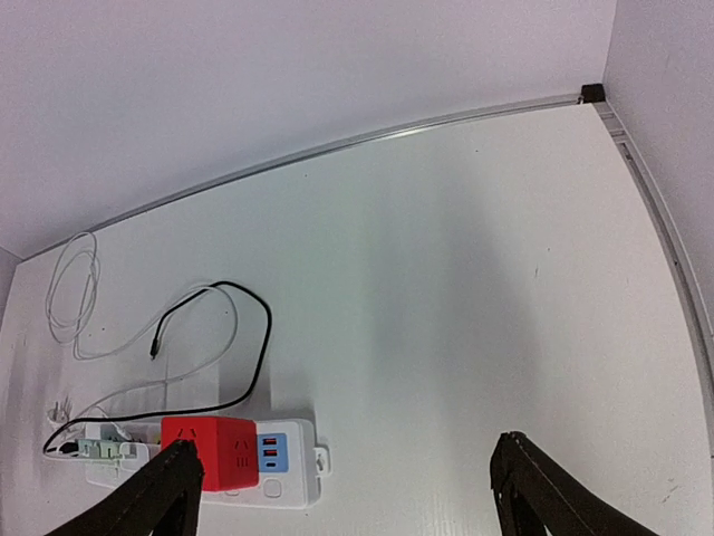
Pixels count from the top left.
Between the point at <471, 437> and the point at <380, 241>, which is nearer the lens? point at <471, 437>
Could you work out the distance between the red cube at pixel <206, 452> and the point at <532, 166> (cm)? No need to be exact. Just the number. 40
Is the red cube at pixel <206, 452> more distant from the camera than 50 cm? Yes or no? No
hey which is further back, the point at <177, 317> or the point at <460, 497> point at <177, 317>
